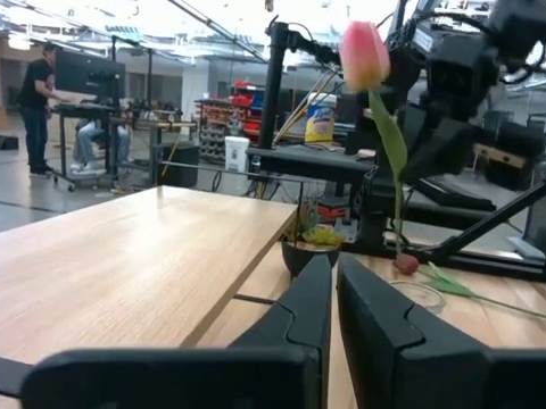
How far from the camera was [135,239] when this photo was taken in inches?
12.22

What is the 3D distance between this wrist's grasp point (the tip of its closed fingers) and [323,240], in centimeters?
54.2

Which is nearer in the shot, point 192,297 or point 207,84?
point 192,297

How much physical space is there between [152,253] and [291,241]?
0.371 metres

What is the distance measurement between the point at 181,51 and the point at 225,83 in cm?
60.1

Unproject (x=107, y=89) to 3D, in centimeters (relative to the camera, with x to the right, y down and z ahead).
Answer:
(-160.0, -112.1, 369.9)

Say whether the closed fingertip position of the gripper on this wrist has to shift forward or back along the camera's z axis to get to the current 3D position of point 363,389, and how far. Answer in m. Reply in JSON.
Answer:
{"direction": "back", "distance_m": 0.033}

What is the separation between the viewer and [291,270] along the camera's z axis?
2.055 ft

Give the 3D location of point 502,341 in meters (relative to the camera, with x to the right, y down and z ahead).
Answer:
(0.310, 0.186, 0.471)

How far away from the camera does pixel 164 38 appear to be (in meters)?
4.245

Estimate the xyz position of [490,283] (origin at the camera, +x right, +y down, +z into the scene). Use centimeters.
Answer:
(40.8, 14.8, 65.6)

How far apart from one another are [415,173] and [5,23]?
18.095 feet

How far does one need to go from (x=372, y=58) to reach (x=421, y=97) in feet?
0.410

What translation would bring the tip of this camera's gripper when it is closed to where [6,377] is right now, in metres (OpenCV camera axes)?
(-0.124, 0.049, 0.044)

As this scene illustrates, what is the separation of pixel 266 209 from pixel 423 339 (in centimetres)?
38.2

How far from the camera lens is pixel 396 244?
743 millimetres

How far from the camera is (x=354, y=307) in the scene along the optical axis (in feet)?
0.263

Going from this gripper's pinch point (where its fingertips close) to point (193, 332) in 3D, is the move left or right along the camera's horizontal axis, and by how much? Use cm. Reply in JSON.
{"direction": "left", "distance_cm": 5.9}

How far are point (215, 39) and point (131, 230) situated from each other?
430.3 centimetres

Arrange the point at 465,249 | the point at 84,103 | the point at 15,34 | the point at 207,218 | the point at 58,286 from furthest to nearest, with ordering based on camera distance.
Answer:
the point at 15,34, the point at 84,103, the point at 465,249, the point at 207,218, the point at 58,286

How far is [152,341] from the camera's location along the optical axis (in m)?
0.182

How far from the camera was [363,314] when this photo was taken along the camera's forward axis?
0.074 m

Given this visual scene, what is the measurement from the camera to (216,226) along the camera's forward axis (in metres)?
0.360

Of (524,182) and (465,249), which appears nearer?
(524,182)

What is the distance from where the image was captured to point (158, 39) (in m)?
4.260

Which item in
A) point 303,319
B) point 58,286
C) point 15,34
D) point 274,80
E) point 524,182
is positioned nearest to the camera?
point 303,319

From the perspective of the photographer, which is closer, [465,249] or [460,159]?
[460,159]
